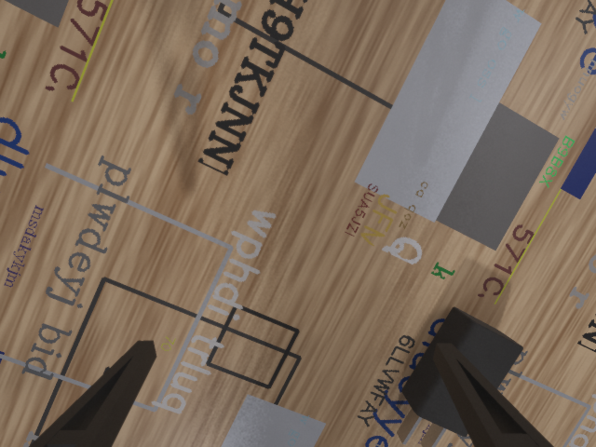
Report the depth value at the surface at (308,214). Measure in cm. 12.9 cm
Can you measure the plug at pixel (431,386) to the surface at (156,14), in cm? 17.3 cm
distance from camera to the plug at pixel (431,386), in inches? 5.1 in
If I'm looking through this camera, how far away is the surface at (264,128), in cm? 12.3 cm
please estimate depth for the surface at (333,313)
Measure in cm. 13.7 cm
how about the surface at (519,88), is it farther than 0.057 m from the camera Yes
